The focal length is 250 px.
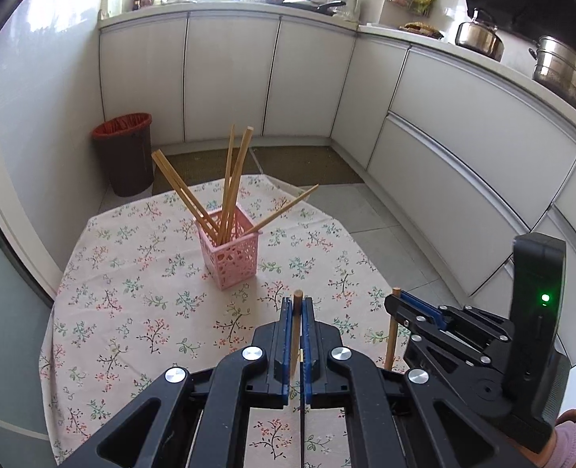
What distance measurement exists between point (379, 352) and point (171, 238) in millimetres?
417

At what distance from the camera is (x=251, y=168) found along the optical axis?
1.142 metres

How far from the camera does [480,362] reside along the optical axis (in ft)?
0.308

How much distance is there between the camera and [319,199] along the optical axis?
104.2 centimetres

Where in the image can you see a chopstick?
(297, 336)

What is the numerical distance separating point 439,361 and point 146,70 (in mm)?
1240

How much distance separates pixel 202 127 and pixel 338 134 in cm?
72.7

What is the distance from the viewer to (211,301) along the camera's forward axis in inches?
14.21

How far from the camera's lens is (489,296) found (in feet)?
1.872

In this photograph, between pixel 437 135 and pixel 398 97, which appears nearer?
pixel 437 135

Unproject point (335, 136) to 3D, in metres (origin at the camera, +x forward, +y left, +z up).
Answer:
(1.321, -0.264, 0.561)

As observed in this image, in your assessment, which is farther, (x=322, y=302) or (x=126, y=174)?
(x=126, y=174)

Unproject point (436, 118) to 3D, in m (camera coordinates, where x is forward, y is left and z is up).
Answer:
(0.678, -0.511, 0.411)

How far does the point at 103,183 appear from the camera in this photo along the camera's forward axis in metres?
0.857

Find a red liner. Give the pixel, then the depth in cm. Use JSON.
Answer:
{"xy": [123, 124], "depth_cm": 82.8}

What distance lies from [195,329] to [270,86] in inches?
43.78

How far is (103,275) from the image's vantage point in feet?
1.155

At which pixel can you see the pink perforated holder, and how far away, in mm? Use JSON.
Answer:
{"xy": [231, 256], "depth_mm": 340}

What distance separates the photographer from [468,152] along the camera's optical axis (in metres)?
0.594

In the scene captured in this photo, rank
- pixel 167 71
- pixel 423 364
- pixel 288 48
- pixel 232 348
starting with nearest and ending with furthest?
pixel 423 364 → pixel 232 348 → pixel 167 71 → pixel 288 48

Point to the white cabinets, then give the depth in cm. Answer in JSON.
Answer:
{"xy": [227, 76], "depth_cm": 93.0}
